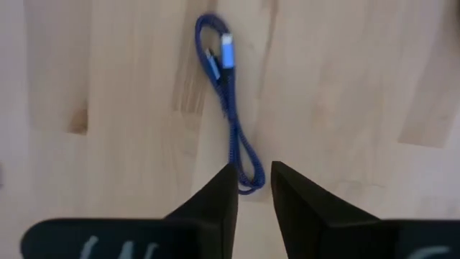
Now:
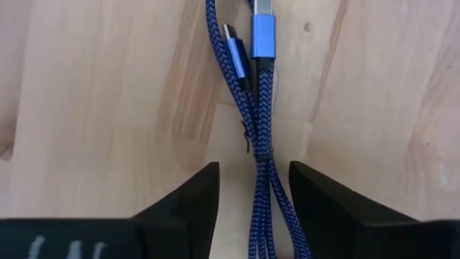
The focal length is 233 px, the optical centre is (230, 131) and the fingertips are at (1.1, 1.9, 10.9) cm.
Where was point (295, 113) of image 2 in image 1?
[248, 93]
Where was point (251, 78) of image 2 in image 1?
[223, 78]
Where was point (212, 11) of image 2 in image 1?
[199, 40]
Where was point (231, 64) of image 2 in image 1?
[211, 71]
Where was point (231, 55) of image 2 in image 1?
[211, 67]
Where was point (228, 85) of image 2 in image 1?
[211, 81]
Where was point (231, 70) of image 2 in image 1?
[212, 74]
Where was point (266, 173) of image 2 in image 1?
[235, 128]
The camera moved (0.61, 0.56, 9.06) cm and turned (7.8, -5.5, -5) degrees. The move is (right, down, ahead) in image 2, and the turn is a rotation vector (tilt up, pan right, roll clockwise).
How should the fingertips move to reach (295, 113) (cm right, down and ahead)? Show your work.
Match in image 1: (248, 93)
Lens distortion: small
With the camera's turn undone = (248, 93) rotated by (-7.8, 5.5, 5) degrees = (272, 127)
Shift in x = 272 - 295 = -23 px
Pixels from centre = 272 - 230 = 42 px
Depth = (focal length * move right - pixels from centre * move ahead) / shift = (233 * 0.61 - 42 * 9.06) / (-23) = (142.13 - 380.52) / (-23) = -238.39 / (-23) = 10.4 cm
Right of the camera = (x - centre x) * depth / focal length = (295 - 230) * 10.4 / 233 = 2.9 cm
Down from the camera = (y - centre y) * depth / focal length = (113 - 131) * 10.4 / 233 = -0.8 cm
Offset = (right, down, depth) - fingertips = (2.9, -0.8, 10.4) - (1.1, 1.9, 10.9) = (1.8, -2.7, -0.5) cm
Is that point where the fingertips would close? no
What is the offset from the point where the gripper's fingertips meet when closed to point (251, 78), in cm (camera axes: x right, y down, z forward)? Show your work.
Match in image 1: (223, 78)
Lens distortion: small
With the camera's turn undone = (223, 78) rotated by (-7.8, 5.5, 5) degrees = (249, 111)
Shift in y = 111 - 78 = 33 px
Pixels from centre = 111 - 131 = -20 px
Depth = (focal length * move down - pixels from centre * move ahead) / shift = (233 * 0.56 - (-20) * 9.06) / 33 = (130.48 - (-181.2)) / 33 = 311.68 / 33 = 9.4 cm
Right of the camera = (x - centre x) * depth / focal length = (251 - 230) * 9.4 / 233 = 0.8 cm
Down from the camera = (y - centre y) * depth / focal length = (78 - 131) * 9.4 / 233 = -2.1 cm
Offset = (right, down, depth) - fingertips = (0.8, -2.1, 9.4) - (1.1, 1.9, 10.9) = (-0.3, -4.0, -1.5) cm
Is that point where the fingertips would close? no
